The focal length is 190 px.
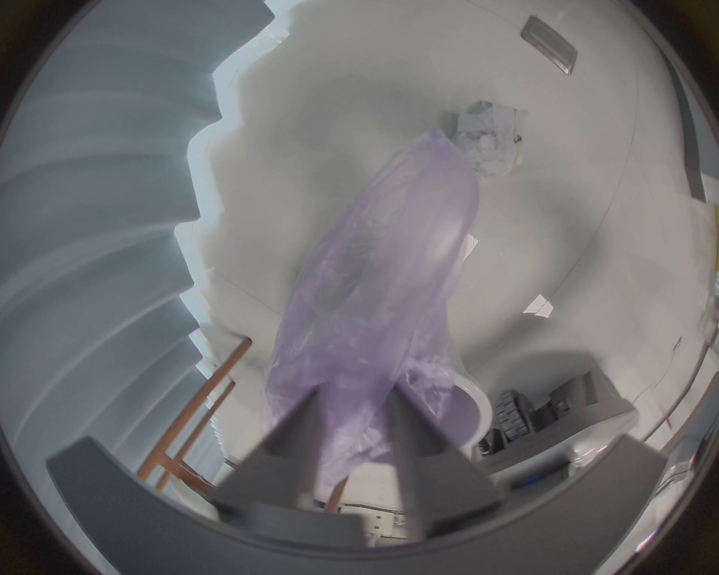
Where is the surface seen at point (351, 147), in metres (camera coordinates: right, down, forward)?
(-0.014, -0.230, 0.272)

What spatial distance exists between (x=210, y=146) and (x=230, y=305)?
0.396m

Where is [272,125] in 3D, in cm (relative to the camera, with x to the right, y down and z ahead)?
(-16.1, -30.0, 27.0)

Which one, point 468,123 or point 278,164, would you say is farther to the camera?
point 278,164

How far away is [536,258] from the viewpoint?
0.281 meters

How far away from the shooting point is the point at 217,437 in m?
1.166

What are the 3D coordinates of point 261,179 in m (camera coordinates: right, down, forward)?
(-0.187, -0.210, 0.316)

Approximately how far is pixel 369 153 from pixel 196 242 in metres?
0.470

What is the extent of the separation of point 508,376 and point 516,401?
0.072 metres

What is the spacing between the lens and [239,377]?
1.990ft

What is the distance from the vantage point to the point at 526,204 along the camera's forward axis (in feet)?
0.822

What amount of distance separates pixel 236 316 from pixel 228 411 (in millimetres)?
739

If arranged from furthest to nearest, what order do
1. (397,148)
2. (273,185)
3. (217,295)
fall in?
1. (217,295)
2. (273,185)
3. (397,148)

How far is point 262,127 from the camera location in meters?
0.273

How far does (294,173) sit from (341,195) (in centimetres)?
9.7

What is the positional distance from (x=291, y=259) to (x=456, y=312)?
0.345 meters

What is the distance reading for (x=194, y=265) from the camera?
43.6 cm

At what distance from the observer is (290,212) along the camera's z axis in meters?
0.336

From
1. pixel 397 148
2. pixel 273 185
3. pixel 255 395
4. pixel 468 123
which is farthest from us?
pixel 255 395

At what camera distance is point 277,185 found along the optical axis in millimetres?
318

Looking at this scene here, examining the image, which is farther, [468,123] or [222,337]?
[222,337]

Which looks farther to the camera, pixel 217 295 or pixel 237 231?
pixel 217 295

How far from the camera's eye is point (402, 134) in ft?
0.822
